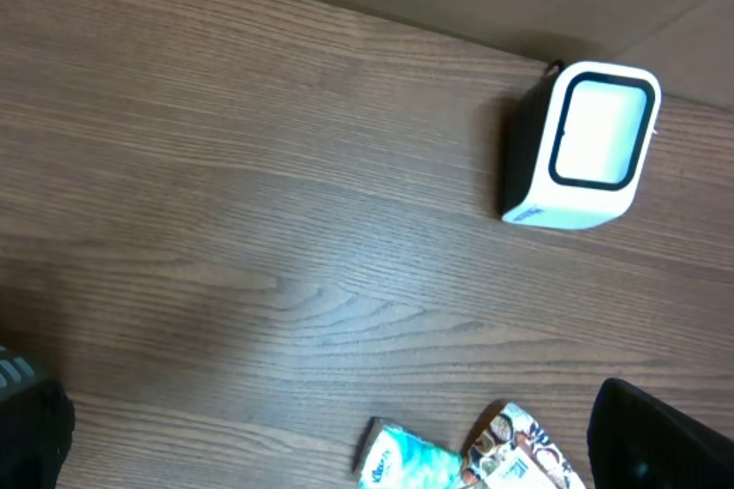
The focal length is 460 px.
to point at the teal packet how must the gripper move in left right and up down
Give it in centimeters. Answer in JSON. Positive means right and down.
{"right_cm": 8.2, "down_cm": 24.6}
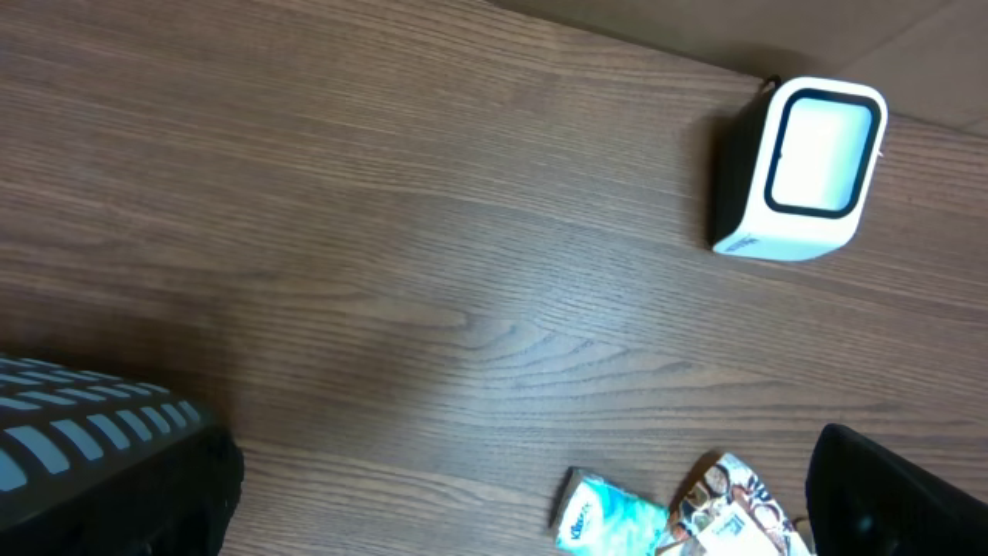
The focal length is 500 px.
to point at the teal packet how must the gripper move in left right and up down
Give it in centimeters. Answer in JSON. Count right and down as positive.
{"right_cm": 8.2, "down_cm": 24.6}
